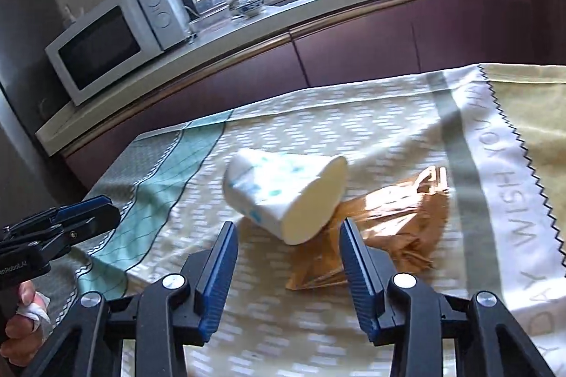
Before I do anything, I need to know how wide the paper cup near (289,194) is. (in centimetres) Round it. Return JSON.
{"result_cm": 9}
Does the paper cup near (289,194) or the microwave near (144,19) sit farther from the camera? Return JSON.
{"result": "microwave"}
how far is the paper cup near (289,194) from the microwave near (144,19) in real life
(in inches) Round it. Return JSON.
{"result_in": 31}
